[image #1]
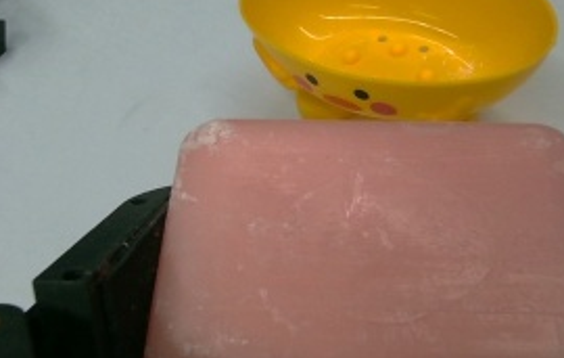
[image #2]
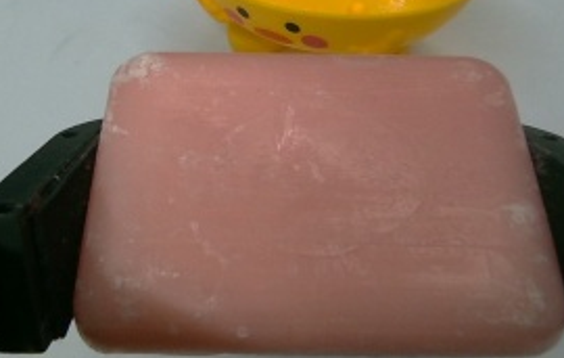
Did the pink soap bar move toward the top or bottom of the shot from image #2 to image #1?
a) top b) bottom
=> b) bottom
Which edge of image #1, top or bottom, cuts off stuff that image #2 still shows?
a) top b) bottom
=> b) bottom
